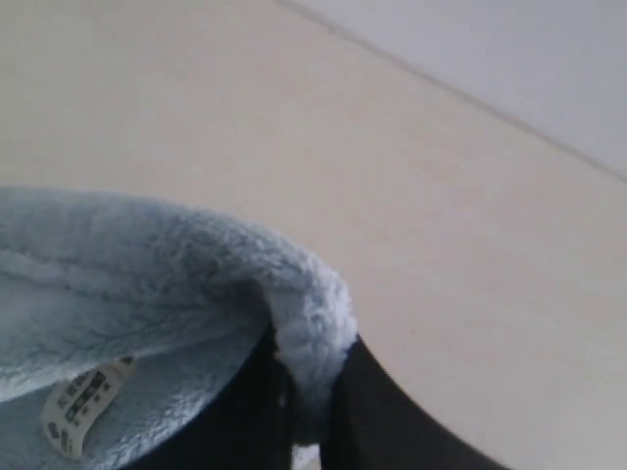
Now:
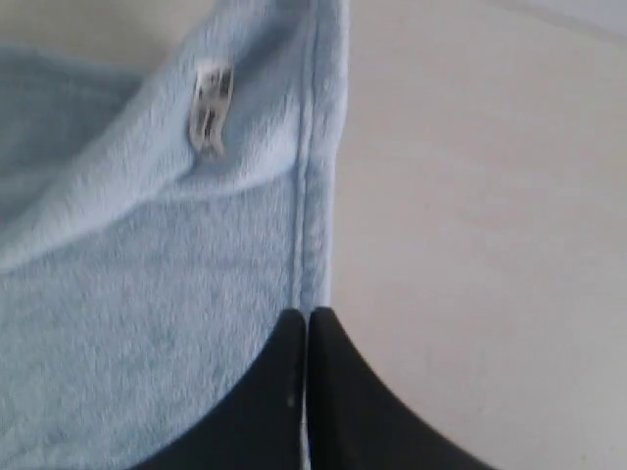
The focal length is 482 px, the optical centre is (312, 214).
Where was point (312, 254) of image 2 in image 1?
hidden
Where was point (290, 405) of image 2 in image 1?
on the gripper
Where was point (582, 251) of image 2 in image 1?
[563, 403]
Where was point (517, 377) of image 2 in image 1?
out of view
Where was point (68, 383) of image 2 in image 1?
out of view
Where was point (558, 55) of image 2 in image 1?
[542, 205]
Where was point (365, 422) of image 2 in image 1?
on the gripper
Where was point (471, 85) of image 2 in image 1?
[461, 223]
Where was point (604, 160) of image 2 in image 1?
[585, 310]
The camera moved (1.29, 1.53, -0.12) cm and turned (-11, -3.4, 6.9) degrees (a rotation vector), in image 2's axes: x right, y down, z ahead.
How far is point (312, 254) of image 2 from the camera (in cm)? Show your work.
In image 1: hidden, so can't triangulate
Depth by eye ≈ 28.2 cm
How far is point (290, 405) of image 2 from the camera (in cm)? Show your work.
In image 1: it moves with the camera, so can't triangulate
Depth by eye ≈ 7.5 cm
